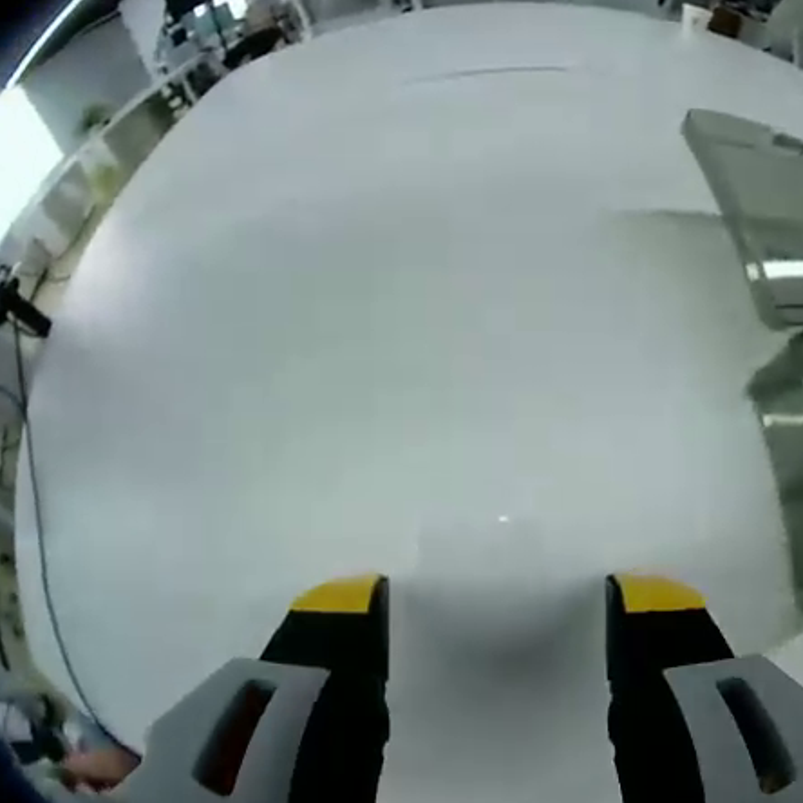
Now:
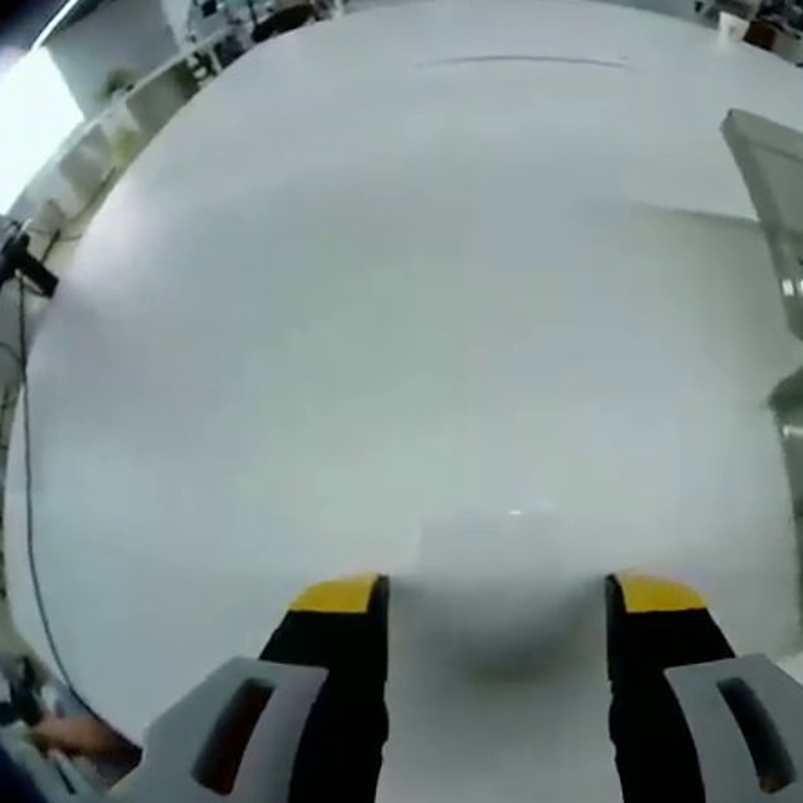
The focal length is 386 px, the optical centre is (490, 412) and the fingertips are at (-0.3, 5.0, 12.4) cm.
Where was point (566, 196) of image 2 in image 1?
[539, 208]
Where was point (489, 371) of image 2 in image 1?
[472, 385]
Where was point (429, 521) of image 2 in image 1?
[423, 530]
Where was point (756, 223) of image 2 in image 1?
[720, 217]
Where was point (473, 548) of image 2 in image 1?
[467, 554]
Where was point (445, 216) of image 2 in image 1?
[425, 235]
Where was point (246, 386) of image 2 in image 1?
[242, 412]
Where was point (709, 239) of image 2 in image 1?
[683, 237]
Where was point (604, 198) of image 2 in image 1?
[575, 207]
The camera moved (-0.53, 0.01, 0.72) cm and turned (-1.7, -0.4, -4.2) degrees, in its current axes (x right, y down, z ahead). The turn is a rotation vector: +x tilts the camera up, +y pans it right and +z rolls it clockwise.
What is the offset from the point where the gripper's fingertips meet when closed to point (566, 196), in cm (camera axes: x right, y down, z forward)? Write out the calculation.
Same point in image 1: (539, 208)
Lens distortion: too large to triangulate
Depth by eye ≈ 18.3 cm
Right of the camera ≈ 4.2 cm
Down from the camera ≈ -11.8 cm
Offset = (right, down, depth) - fingertips = (4.2, -11.8, 18.3) - (-0.3, 5.0, 12.4) = (4.5, -16.8, 5.9) cm
Would closing now pinch that exact spot? no
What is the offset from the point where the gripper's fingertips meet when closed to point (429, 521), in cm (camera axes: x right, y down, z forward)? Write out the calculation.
Same point in image 1: (423, 530)
Lens distortion: small
With the camera's turn undone = (423, 530) rotated by (1.7, 0.4, 4.2) degrees = (418, 512)
Shift in x = 418 - 429 = -11 px
Pixels from centre = 418 - 490 = -72 px
Depth = (focal length · move right - pixels from centre · move ahead) / shift = (386 · (-0.53) - (-72) · 0.72) / (-11) = (-204.58 - (-51.84)) / (-11) = -152.74 / (-11) = 13.9 cm
Right of the camera ≈ -2.3 cm
Down from the camera ≈ 4.1 cm
Offset = (right, down, depth) - fingertips = (-2.3, 4.1, 13.9) - (-0.3, 5.0, 12.4) = (-2.0, -0.9, 1.5) cm
Would closing now pinch that exact spot? maybe
